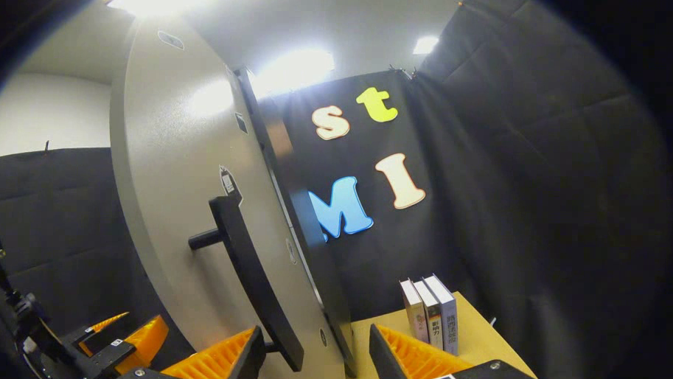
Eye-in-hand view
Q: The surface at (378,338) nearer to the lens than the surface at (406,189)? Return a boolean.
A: True
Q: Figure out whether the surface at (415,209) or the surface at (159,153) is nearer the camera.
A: The surface at (159,153)
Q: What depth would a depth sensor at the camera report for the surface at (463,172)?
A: 0.950 m
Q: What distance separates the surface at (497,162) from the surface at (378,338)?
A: 0.922 m
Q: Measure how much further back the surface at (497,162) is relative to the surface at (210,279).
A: 0.630 m
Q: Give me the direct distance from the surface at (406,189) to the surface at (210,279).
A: 1.031 m
